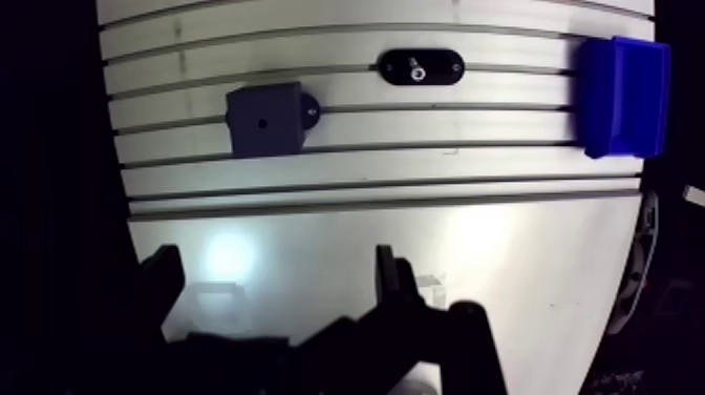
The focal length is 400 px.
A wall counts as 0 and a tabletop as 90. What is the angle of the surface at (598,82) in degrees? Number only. 2
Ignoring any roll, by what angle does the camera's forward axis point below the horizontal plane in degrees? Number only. 71
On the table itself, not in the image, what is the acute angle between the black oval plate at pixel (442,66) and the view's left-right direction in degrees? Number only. 3
